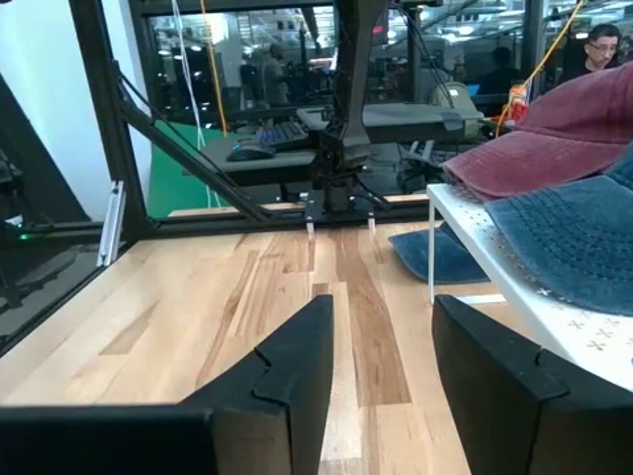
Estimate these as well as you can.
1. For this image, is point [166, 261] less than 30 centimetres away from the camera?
Nope
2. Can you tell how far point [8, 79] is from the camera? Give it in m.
Depth: 2.977 metres.
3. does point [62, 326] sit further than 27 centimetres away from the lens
Yep
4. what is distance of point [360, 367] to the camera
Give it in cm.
It's about 38.9 centimetres away.
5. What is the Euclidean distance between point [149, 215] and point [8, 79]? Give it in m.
Straight line: 2.961 metres.
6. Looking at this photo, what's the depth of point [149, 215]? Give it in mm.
About 795 millimetres from the camera.
